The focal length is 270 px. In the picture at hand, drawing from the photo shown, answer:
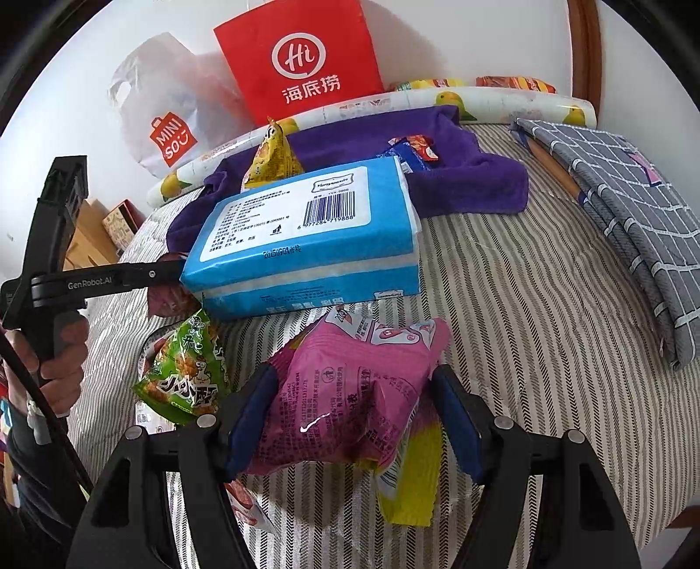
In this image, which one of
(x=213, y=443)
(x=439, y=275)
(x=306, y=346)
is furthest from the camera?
(x=439, y=275)

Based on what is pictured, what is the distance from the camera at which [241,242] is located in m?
0.151

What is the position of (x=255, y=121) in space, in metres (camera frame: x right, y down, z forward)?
(-0.174, -0.309, 0.376)

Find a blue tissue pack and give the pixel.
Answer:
(311, 237)

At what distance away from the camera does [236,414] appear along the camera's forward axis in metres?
0.077

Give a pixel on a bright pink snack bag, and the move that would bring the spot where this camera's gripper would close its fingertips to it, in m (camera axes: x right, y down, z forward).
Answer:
(350,394), offset (-0.003, -0.002, -0.038)

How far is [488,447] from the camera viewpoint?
62 millimetres

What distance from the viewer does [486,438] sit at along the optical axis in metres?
0.064

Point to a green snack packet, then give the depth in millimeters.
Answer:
(188, 372), 128 millimeters

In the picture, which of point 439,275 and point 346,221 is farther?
point 439,275

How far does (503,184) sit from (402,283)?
128mm

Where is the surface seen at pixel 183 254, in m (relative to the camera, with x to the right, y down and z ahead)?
(-0.149, -0.037, 0.198)

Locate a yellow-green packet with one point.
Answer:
(411, 477)

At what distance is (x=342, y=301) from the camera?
0.576 feet

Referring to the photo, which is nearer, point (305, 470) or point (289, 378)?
point (289, 378)

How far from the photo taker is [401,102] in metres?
0.305

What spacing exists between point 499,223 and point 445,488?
0.636 feet

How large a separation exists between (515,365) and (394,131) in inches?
12.73

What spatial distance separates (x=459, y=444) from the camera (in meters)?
0.073

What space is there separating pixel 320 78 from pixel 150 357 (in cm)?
42.8

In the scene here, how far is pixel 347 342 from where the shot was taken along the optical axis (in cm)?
10.7
